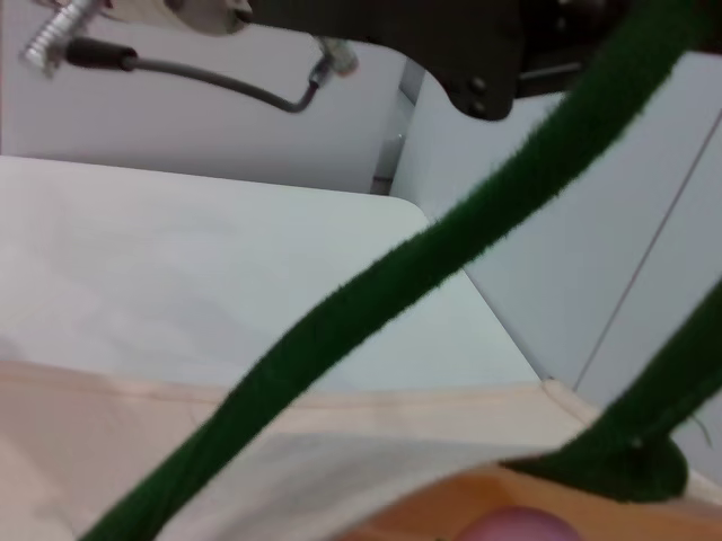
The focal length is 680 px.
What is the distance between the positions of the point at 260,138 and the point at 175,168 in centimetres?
9.1

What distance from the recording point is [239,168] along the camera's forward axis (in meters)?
0.717

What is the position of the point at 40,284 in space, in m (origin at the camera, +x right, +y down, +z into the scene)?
(-0.224, 0.009, 0.470)

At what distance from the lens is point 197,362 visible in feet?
1.434

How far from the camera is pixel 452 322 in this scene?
0.548 m

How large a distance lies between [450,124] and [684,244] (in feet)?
1.012

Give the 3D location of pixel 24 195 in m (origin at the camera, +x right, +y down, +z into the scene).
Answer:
(-0.282, -0.063, 0.565)

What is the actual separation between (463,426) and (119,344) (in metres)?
0.225

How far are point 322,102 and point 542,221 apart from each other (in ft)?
0.945

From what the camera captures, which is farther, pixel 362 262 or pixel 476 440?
pixel 362 262

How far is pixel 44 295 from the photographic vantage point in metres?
0.460

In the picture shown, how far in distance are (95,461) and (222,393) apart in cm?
8.4

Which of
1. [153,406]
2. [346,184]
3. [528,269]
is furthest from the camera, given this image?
[346,184]

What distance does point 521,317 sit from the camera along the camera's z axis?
0.553 meters

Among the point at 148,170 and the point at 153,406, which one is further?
the point at 148,170

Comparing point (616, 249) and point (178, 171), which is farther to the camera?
point (178, 171)

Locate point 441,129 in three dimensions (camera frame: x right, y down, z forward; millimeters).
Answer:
(73, -143, 683)

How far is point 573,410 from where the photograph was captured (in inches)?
18.64

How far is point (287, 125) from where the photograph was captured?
2.335 ft

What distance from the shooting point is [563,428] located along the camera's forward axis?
0.456 metres

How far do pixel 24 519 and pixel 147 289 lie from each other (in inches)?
8.05

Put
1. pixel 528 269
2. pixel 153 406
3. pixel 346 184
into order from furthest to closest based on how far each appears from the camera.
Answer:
pixel 346 184 > pixel 528 269 > pixel 153 406

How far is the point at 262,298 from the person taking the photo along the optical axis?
516mm
